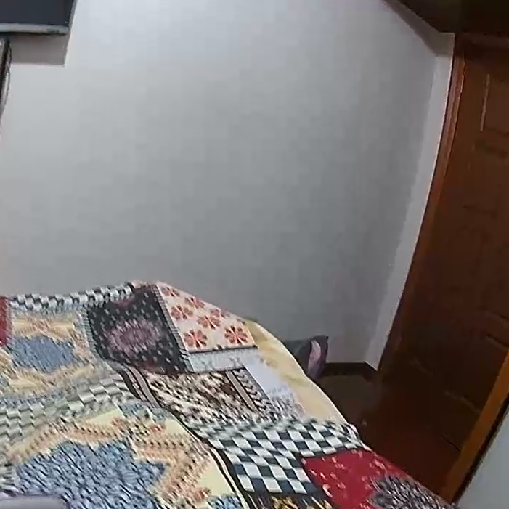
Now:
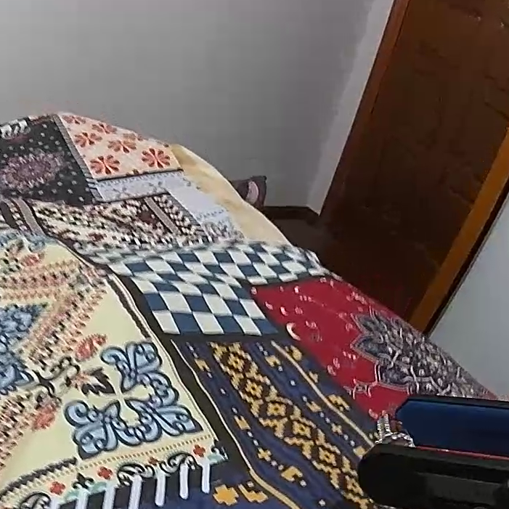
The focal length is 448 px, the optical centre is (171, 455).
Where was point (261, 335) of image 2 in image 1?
[305, 493]
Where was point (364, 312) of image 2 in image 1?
[380, 475]
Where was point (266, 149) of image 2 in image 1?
[329, 308]
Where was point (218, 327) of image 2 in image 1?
[278, 488]
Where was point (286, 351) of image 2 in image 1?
[321, 504]
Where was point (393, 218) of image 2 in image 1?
[442, 372]
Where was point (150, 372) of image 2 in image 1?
out of view
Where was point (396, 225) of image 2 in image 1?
[445, 378]
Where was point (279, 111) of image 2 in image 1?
[340, 270]
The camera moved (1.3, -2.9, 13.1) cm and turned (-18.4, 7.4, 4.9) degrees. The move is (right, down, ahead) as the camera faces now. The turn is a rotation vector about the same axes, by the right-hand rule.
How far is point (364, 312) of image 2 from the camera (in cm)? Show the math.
Match in image 1: (380, 475)
Lens distortion: too large to triangulate
Estimated depth ≈ 28.6 cm
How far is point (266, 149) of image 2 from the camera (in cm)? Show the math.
Match in image 1: (329, 308)
Lens distortion: too large to triangulate
Estimated depth ≈ 153.9 cm
